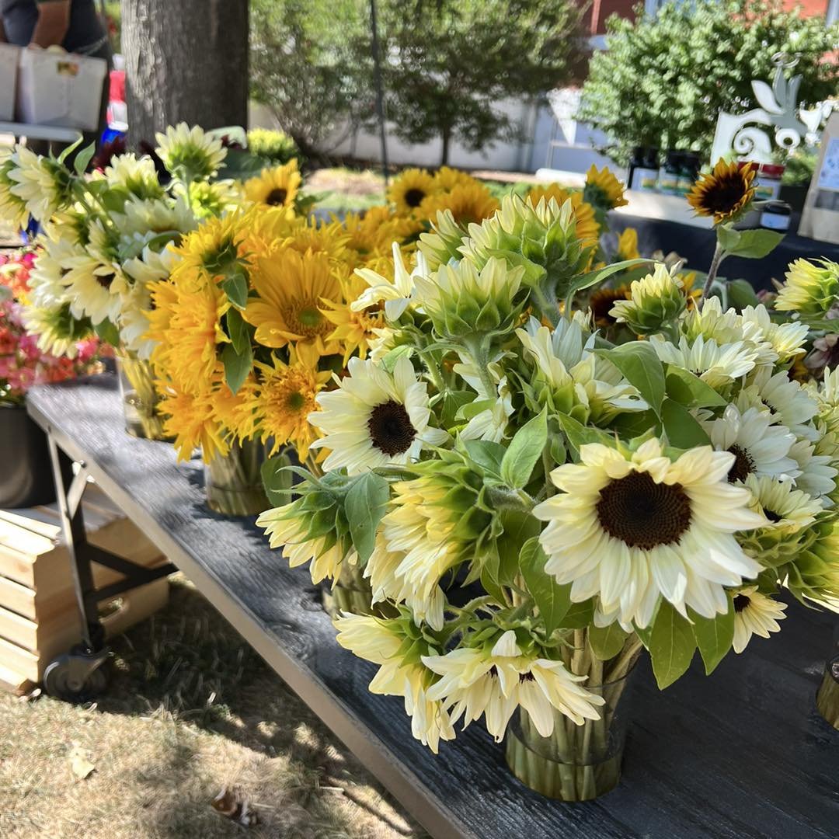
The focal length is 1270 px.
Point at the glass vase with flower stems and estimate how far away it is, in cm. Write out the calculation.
Position in the image: (573, 742)
Edges: (544, 794), (631, 635)
Size in pixels = sqrt((631 - 544)^2 + (794 - 635)^2) = 181 px
Actual size ≈ 12.8 cm
Distance = focal length * actual size / size in pixels = 1270 * 12.8 / 181 = 89.8 cm
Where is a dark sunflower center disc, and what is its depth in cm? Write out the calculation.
Position in the image: (643, 511)
Edges: (597, 503), (690, 518)
Size in pixels = sqrt((690 - 597)^2 + (518 - 503)^2) = 94 px
Actual size ≈ 5.1 cm
Distance = focal length * actual size / size in pixels = 1270 * 5.1 / 94 = 68.9 cm
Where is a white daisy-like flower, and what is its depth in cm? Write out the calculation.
Position in the image: (648, 530)
Edges: (534, 513), (764, 523)
Size in pixels = sqrt((764 - 534)^2 + (523 - 513)^2) = 230 px
Actual size ≈ 12.4 cm
Distance = focal length * actual size / size in pixels = 1270 * 12.4 / 230 = 68.5 cm
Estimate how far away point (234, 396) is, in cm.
107.5
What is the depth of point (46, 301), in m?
1.29
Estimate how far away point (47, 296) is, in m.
1.28
